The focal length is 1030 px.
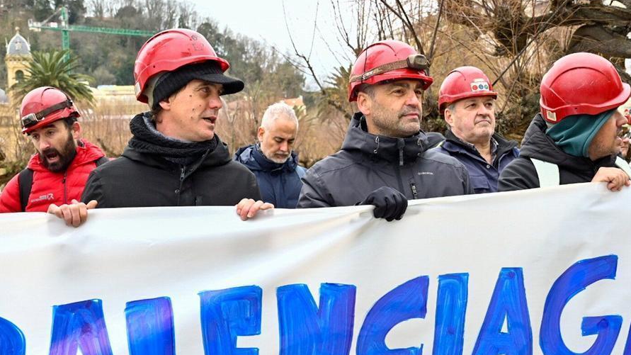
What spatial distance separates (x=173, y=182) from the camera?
3.81 m

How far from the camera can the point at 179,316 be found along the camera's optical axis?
3.53 meters

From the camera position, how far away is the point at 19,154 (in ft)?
99.3

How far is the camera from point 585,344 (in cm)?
371

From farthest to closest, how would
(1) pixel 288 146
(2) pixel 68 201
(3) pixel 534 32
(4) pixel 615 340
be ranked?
1. (3) pixel 534 32
2. (1) pixel 288 146
3. (2) pixel 68 201
4. (4) pixel 615 340

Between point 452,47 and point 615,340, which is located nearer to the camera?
point 615,340

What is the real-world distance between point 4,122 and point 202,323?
58.3 m

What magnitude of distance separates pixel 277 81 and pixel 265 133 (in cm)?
4452

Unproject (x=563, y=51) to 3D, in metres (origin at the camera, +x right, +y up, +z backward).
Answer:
(2.89, 1.47, -12.06)

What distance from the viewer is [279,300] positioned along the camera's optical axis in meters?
3.60

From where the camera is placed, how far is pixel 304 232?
3.71 meters

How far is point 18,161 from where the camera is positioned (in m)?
27.3

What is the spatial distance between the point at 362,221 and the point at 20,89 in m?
64.8

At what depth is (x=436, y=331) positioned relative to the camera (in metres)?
3.63

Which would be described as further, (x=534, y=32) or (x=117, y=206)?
(x=534, y=32)

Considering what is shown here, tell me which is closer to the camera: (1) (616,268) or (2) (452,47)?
(1) (616,268)

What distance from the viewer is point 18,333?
341 cm

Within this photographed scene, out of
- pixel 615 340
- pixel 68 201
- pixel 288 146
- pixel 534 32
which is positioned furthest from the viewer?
pixel 534 32

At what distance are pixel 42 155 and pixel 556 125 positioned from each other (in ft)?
9.00

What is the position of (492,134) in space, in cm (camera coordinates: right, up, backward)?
(99, 24, -581)

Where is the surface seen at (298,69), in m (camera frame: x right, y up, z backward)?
(-0.15, 0.97, -9.26)

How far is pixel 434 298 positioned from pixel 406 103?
0.87 metres

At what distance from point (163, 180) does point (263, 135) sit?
288cm
